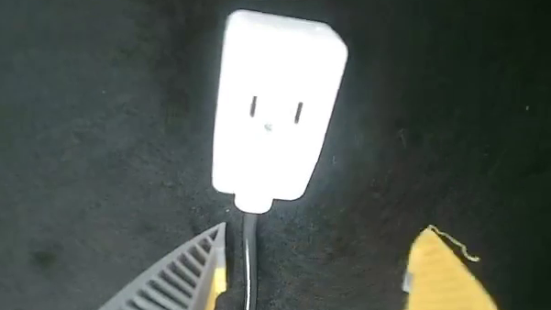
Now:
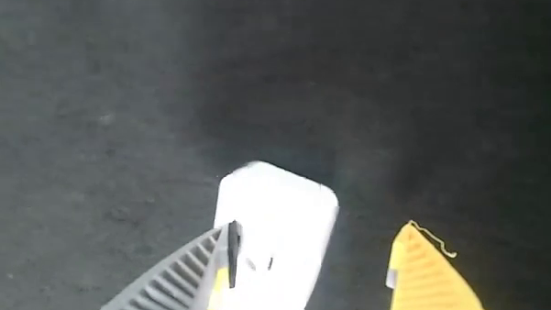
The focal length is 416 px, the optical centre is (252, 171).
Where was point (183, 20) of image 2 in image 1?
out of view
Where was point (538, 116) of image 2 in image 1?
out of view
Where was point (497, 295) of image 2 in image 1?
out of view
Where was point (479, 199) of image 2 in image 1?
out of view
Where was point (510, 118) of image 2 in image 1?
out of view
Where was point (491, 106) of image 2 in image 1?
out of view
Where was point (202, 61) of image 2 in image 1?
out of view
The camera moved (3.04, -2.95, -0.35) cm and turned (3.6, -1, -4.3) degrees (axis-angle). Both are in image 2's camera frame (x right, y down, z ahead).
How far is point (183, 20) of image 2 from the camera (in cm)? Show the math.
Match in image 1: out of view, so can't triangulate
Depth by eye ≈ 10.9 cm
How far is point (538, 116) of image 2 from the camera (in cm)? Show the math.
Match in image 1: out of view, so can't triangulate
Depth by eye ≈ 12.1 cm
